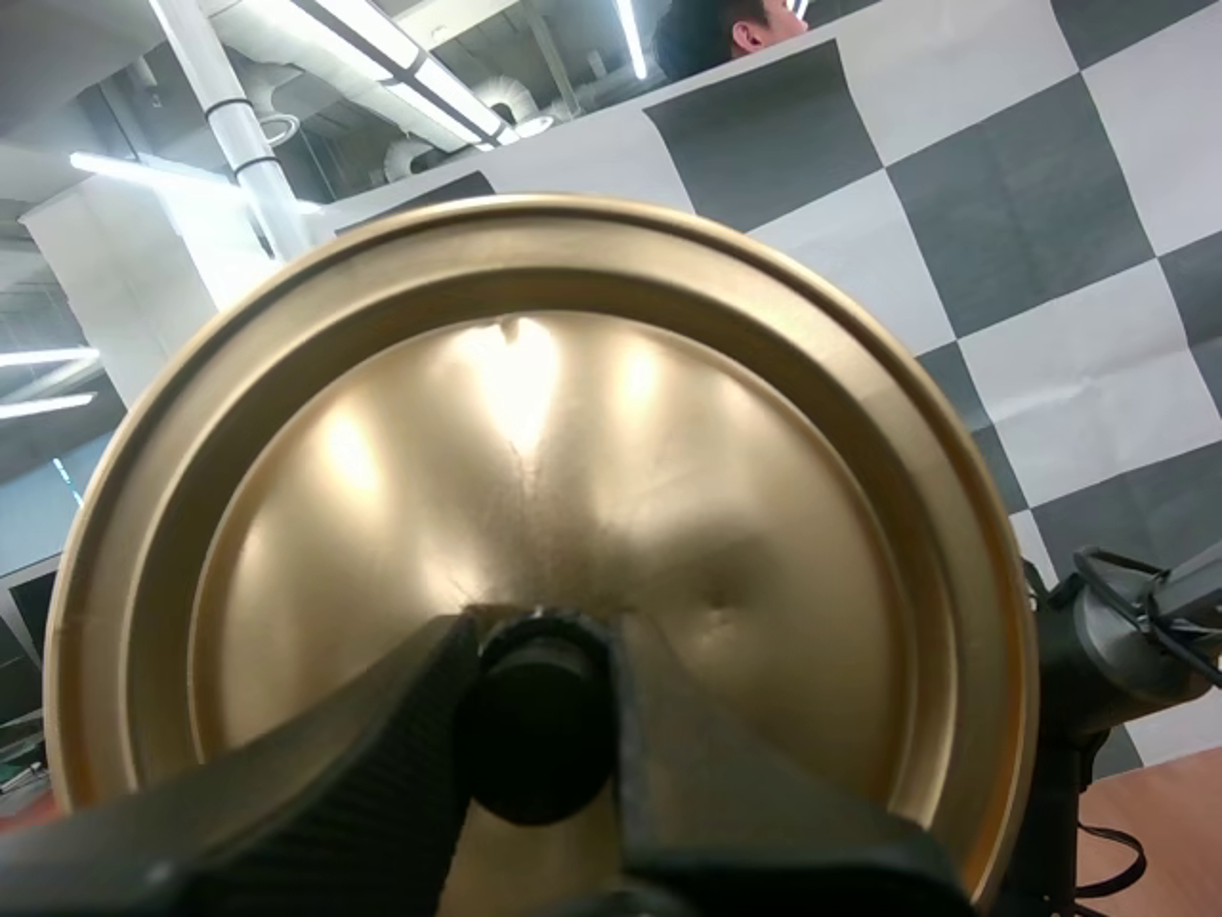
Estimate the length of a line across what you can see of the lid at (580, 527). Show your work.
True size ≈ 17.7 cm
Edge pixels: (95, 480), (1018, 571)
Apparent size = √((1018 − 95)² + (571 − 480)²) = 927 px
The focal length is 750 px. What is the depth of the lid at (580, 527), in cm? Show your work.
Distance = focal length × true size / apparent size = 750 × 17.7 / 927 = 14.3 cm
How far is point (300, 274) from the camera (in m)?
0.147
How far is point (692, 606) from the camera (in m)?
0.145
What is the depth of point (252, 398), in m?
0.145
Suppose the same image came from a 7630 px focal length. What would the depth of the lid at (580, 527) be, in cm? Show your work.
Distance = focal length × true size / apparent size = 7630 × 17.7 / 927 = 145.7 cm
